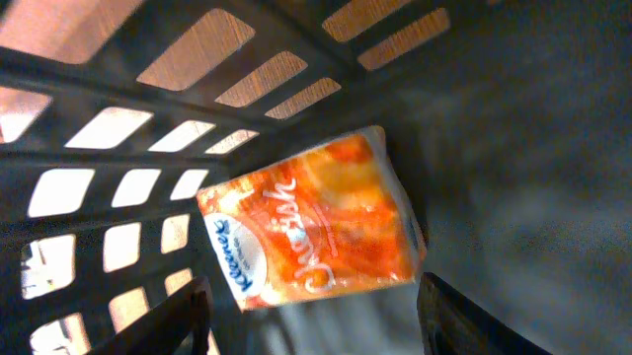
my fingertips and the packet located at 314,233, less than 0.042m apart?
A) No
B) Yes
B)
